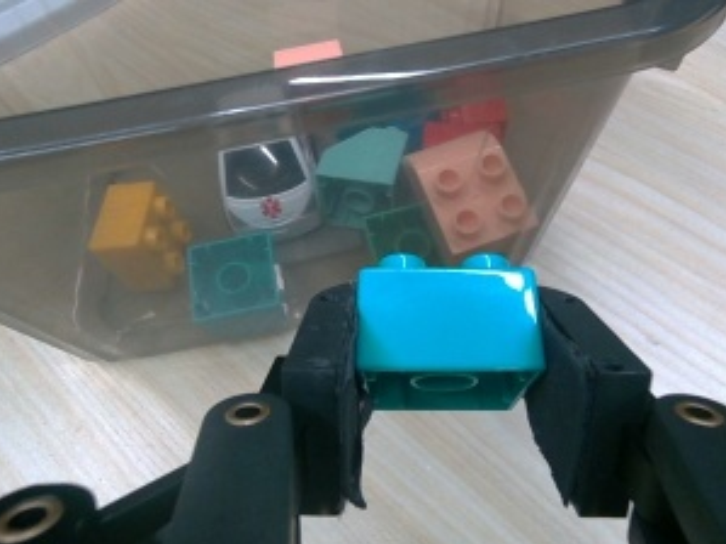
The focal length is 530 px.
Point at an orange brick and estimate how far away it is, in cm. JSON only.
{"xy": [139, 236], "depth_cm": 13.2}
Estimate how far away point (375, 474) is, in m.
0.19
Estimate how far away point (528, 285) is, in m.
0.09
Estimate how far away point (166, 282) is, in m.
0.16
